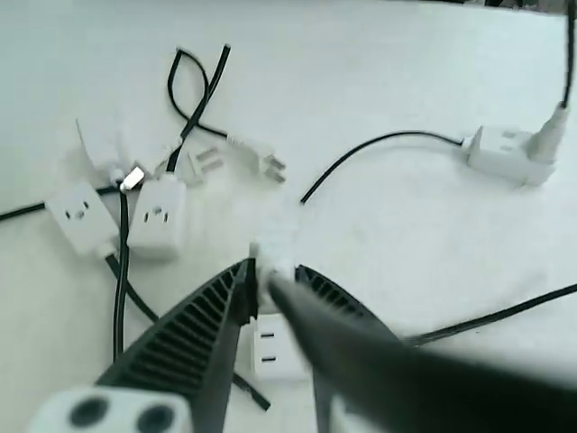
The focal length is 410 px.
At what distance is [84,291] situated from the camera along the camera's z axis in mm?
254

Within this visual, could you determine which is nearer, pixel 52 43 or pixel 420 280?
pixel 420 280

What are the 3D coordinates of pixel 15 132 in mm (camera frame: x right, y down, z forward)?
(-214, -63, 328)

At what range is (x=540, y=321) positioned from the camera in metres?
0.227

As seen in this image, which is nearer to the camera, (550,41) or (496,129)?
(496,129)

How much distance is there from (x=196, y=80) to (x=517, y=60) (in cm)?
26.1

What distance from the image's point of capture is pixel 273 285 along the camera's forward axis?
0.126 m

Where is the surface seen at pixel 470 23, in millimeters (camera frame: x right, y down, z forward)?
(160, -161, 353)

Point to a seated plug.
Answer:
(545, 136)

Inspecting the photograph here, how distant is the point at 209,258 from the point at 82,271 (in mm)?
81

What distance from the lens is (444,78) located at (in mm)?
323

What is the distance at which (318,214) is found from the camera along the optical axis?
0.883ft

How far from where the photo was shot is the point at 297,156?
29.4 cm

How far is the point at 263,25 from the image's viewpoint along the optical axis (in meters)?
0.368

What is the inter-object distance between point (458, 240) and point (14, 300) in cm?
27.7

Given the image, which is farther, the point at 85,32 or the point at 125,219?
the point at 85,32

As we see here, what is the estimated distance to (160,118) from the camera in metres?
0.322

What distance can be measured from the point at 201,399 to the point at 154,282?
0.602ft
